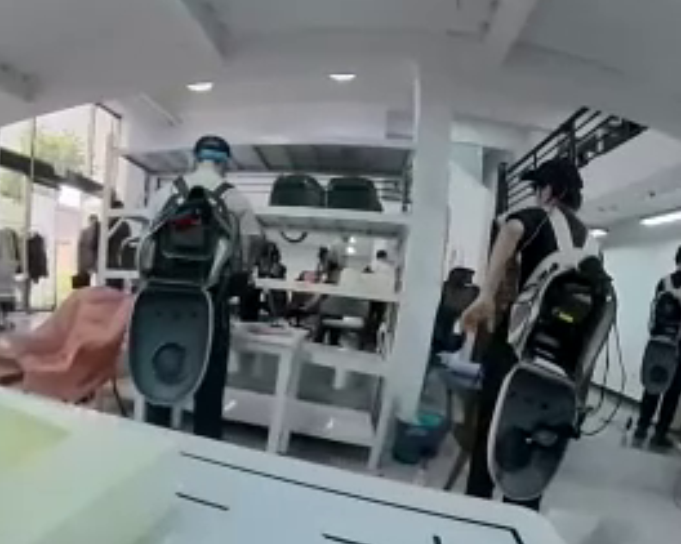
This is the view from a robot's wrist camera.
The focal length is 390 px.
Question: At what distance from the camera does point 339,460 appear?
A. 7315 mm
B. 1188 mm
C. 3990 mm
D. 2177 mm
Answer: D. 2177 mm

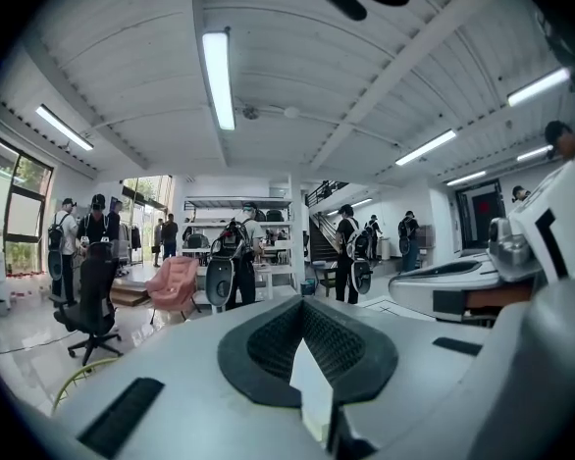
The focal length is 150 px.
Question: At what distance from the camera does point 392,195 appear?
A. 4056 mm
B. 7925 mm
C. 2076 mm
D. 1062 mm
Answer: A. 4056 mm

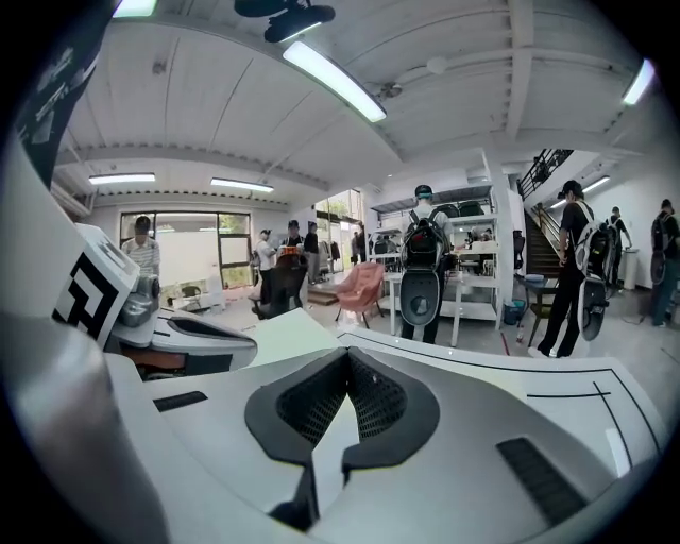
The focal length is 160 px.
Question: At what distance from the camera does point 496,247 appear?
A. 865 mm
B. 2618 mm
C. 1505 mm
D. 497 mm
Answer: C. 1505 mm

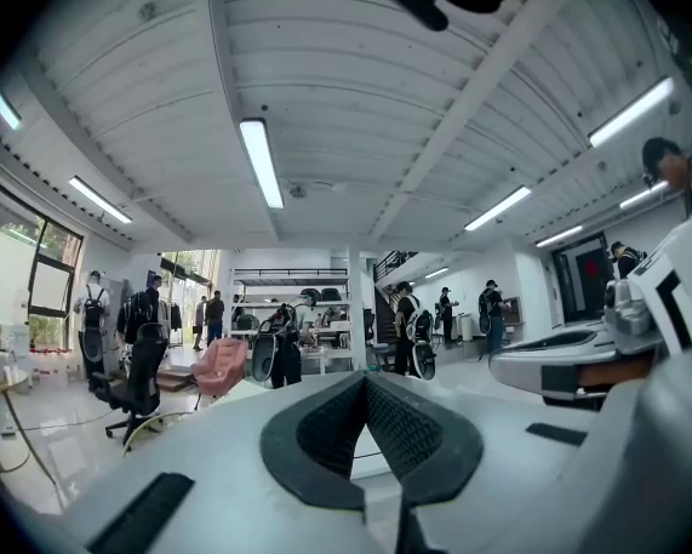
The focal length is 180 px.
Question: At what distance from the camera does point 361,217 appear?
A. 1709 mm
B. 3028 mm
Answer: B. 3028 mm

